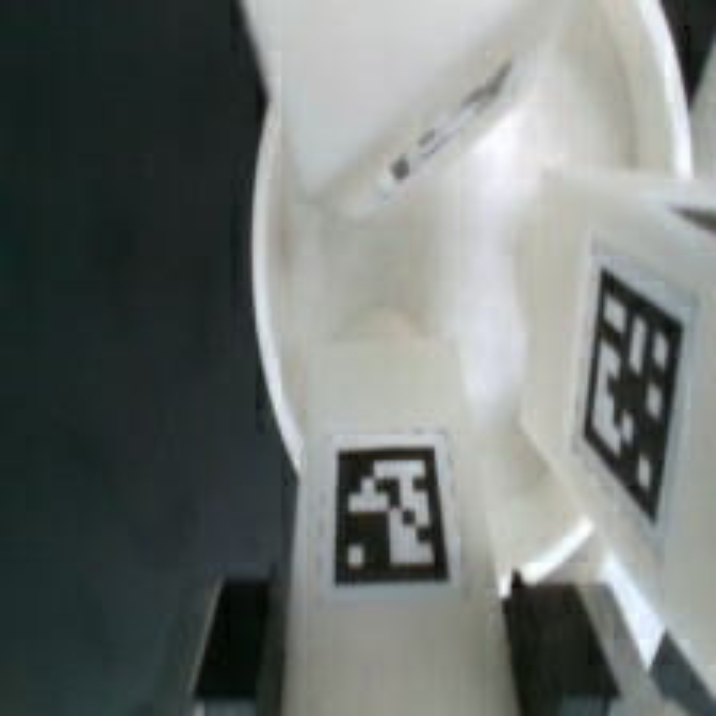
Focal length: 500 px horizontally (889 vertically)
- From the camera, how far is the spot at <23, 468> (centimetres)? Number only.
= 16.9
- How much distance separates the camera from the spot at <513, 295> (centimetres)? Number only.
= 14.5
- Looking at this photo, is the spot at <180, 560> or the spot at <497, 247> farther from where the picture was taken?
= spot at <180, 560>
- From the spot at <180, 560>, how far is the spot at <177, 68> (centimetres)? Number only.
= 9.0
